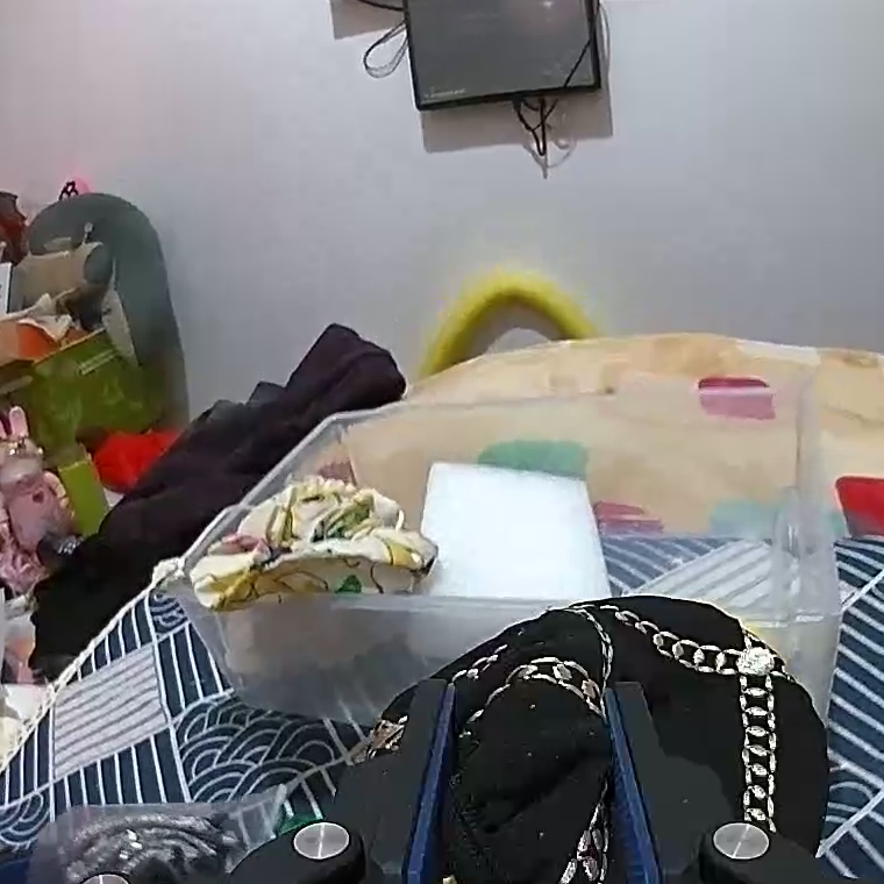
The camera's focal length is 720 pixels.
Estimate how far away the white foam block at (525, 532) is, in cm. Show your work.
Physical size ≈ 7.6 cm
Endpoints: (420, 528), (598, 536)
Apparent size = √((598 − 420)² + (536 − 528)²) = 178 px
Depth = focal length × physical size / apparent size = 720 × 7.6 / 178 = 30.7 cm
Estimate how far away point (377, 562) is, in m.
0.247
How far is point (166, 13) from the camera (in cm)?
125.7
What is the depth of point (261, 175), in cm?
147.7
